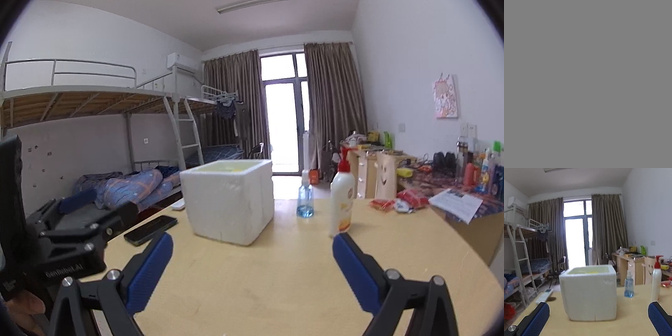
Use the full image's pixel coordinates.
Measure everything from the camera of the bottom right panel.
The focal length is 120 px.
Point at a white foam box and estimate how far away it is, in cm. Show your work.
Location: (588, 294)
Edges: (561, 294), (616, 292)
Span in the image = √((616 - 561)² + (294 - 292)²) = 55 px
Actual span ≈ 17.0 cm
Distance from the camera = focal length × actual span / span in the image = 120 × 17.0 / 55 = 37.1 cm
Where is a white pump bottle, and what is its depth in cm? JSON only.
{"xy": [656, 281], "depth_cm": 42.5}
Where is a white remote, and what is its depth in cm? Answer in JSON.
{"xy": [544, 295], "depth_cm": 54.9}
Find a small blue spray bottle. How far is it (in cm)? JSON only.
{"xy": [628, 285], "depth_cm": 53.5}
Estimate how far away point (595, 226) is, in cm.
363.2
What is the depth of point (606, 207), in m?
3.57
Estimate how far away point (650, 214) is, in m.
2.06
